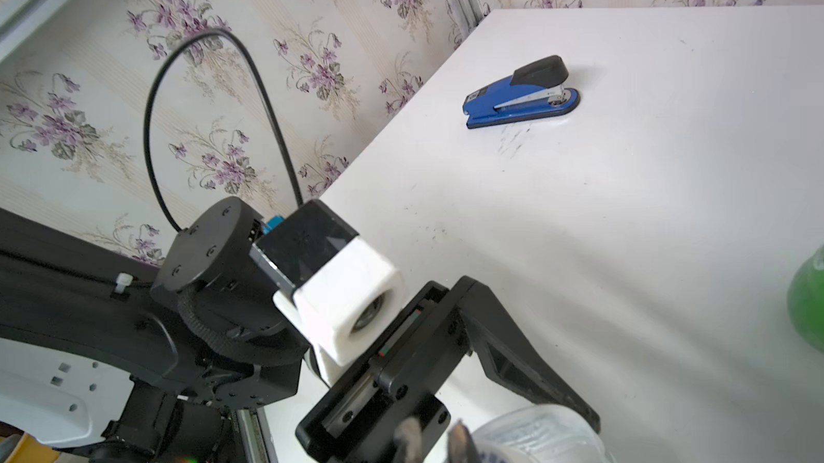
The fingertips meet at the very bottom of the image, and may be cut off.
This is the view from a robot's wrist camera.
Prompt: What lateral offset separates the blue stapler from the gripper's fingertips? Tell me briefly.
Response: Something like 4.6 in right.

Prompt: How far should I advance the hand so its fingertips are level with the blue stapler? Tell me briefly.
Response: 16.5 in.

